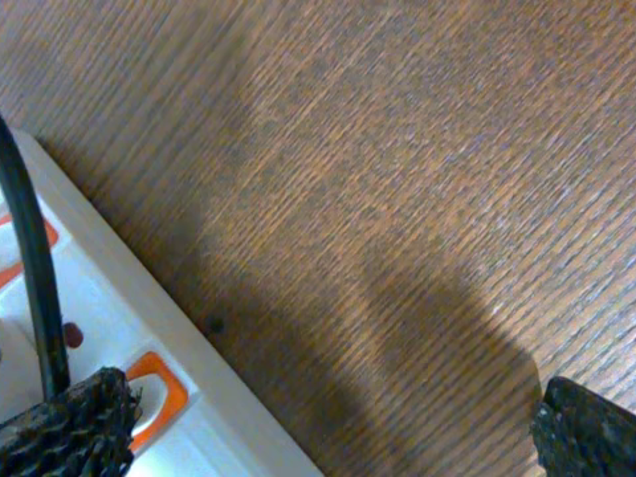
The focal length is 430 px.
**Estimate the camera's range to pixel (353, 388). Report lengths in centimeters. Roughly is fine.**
roughly 12 cm

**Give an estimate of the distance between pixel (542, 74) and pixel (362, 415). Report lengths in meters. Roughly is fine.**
roughly 0.10 m

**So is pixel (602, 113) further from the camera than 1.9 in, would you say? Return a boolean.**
true

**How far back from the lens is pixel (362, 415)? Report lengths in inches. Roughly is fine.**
roughly 5 in

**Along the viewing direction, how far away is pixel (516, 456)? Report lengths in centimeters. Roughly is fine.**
roughly 10 cm

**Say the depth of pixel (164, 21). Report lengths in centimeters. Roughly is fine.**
roughly 14 cm

